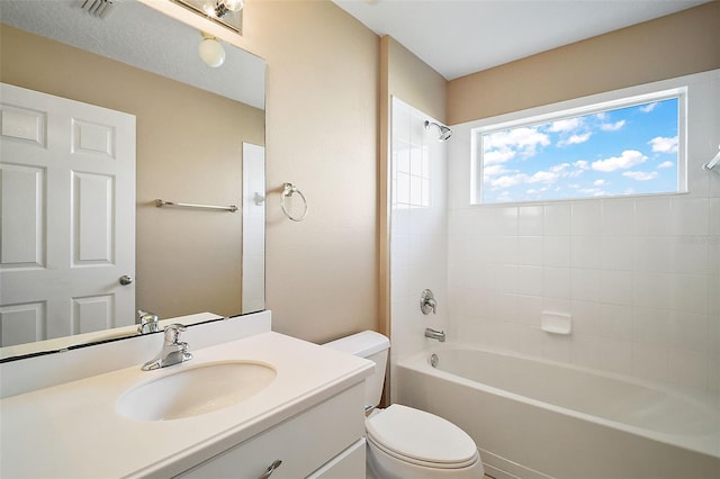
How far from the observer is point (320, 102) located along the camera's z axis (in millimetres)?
1701

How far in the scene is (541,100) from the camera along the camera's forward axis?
2295 mm

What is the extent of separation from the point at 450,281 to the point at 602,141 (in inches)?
55.3

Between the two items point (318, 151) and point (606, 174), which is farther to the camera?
point (606, 174)

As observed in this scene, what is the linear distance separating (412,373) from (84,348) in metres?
1.63

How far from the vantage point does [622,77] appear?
2.02 m

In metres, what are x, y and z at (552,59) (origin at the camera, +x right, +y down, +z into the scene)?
(1.30, -1.22, 2.25)

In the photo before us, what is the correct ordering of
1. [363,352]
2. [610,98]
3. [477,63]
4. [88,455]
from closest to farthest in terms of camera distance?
[88,455] → [363,352] → [610,98] → [477,63]

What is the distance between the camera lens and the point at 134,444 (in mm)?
624

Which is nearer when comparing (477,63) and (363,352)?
(363,352)

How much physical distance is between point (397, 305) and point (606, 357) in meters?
1.33

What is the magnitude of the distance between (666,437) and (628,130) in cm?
174

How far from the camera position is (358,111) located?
194cm

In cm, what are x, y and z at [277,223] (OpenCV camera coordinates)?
(-37, -7, 150)

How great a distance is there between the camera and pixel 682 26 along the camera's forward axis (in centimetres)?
185

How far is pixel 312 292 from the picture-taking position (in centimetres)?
168

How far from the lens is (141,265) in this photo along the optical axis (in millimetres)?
1070

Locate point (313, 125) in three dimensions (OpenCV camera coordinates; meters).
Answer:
(-0.23, -0.57, 1.67)

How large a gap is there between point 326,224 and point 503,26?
1.59 m

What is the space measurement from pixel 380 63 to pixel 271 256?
143 cm

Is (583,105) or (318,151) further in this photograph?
(583,105)

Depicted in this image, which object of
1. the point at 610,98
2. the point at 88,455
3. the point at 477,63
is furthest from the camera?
the point at 477,63

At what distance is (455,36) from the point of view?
2088mm
